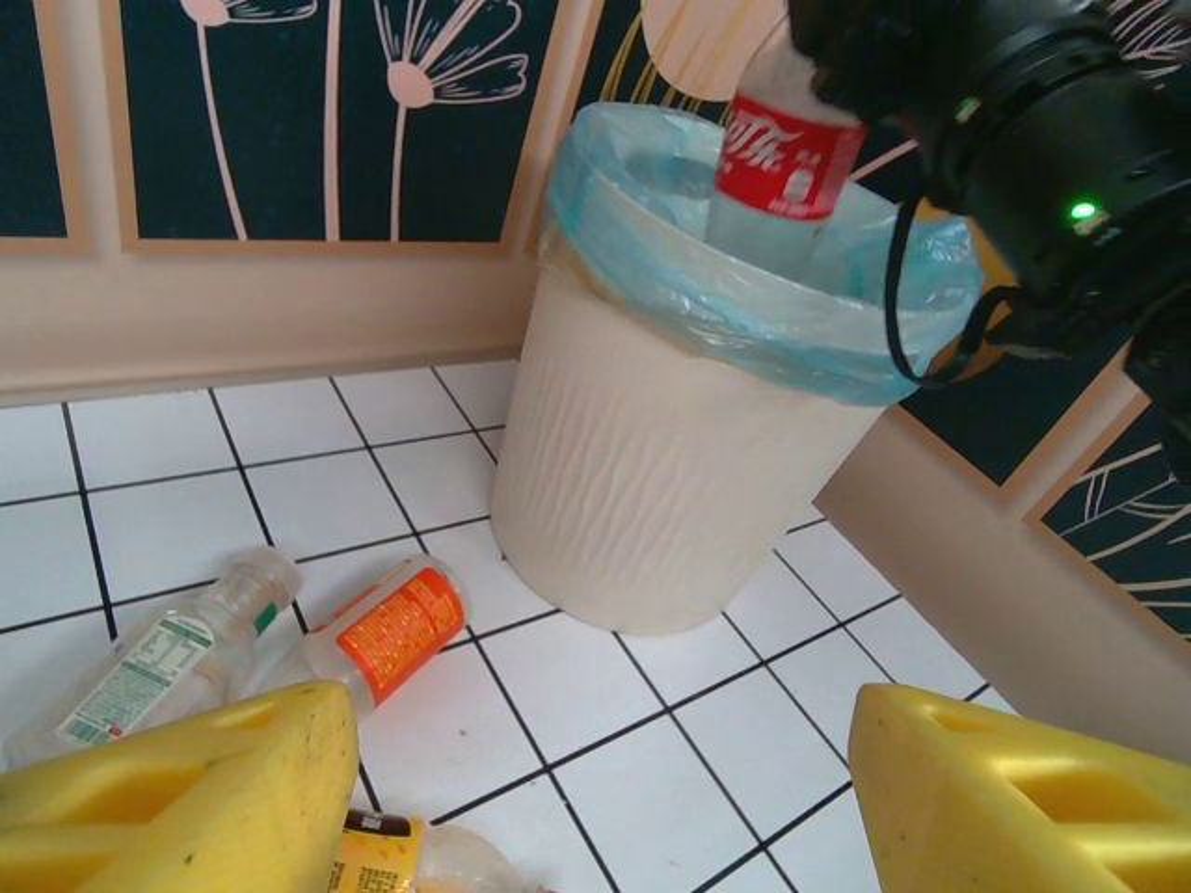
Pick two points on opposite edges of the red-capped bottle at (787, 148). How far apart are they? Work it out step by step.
True span ≈ 5.8 cm
Opposite edges: (729, 123), (848, 176)
Span in pixels = √((848 - 729)² + (176 - 123)²) = 130 px
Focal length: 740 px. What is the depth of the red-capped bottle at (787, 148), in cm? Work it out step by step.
Depth = focal length · true span / span in pixels = 740 · 5.8 / 130 = 33.0 cm
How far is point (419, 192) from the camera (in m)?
0.64
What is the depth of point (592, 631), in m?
0.54
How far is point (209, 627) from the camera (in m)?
0.39
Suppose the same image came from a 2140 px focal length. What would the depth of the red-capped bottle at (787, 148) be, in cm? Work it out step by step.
Depth = focal length · true span / span in pixels = 2140 · 5.8 / 130 = 95.5 cm
